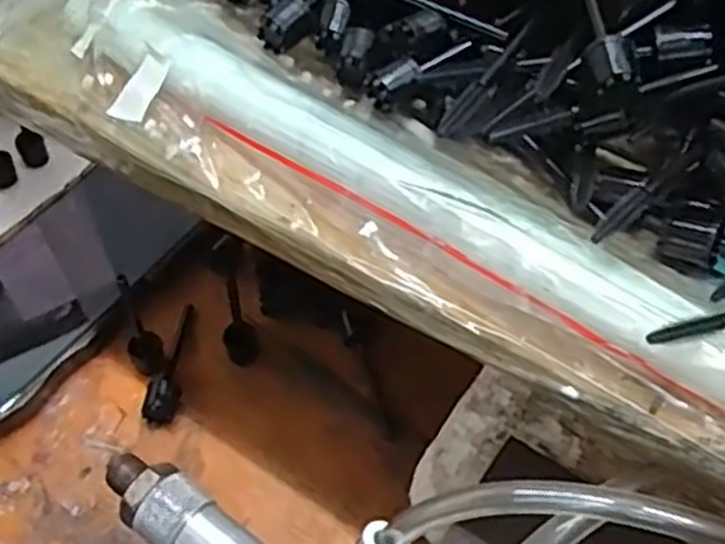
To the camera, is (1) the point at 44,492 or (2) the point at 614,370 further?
(1) the point at 44,492

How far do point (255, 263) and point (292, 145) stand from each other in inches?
5.82

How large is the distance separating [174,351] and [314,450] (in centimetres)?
8.3

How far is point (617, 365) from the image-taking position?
22.5 cm

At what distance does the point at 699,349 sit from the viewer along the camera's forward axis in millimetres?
217

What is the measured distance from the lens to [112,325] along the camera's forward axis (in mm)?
395

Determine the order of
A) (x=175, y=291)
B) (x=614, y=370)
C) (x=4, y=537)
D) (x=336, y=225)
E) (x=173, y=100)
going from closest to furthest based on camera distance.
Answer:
(x=614, y=370)
(x=336, y=225)
(x=173, y=100)
(x=4, y=537)
(x=175, y=291)

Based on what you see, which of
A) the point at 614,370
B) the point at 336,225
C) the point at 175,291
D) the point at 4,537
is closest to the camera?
the point at 614,370

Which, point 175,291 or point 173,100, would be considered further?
point 175,291

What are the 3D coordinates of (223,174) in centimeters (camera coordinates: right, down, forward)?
(-4.5, -3.2, 27.6)

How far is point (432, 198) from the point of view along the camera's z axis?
0.816 feet

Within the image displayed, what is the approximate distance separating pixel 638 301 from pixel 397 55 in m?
0.11

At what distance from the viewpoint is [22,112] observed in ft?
1.02

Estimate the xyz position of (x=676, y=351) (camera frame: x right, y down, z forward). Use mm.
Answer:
(81, 21, 218)

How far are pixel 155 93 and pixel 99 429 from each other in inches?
6.18

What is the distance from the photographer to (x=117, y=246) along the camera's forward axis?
551 millimetres

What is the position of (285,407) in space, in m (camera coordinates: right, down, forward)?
(-0.034, 0.060, 0.376)

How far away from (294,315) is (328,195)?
0.489 feet

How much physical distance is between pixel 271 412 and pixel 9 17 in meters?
0.19

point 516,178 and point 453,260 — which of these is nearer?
point 453,260

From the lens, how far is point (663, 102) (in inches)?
10.05

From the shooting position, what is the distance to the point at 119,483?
28.3 cm

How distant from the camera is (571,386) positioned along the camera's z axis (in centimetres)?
22.7
